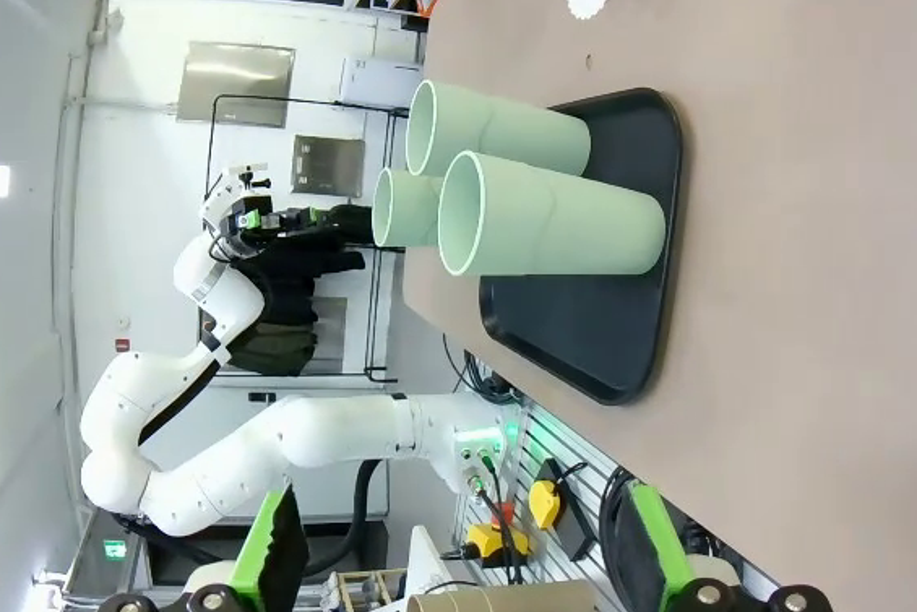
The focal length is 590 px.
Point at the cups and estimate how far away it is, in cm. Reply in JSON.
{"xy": [549, 221], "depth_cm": 38.3}
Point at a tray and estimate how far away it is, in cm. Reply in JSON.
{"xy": [638, 302], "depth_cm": 46.1}
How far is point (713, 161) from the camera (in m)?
0.377
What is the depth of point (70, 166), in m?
3.360
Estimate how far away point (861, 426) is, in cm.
26.5
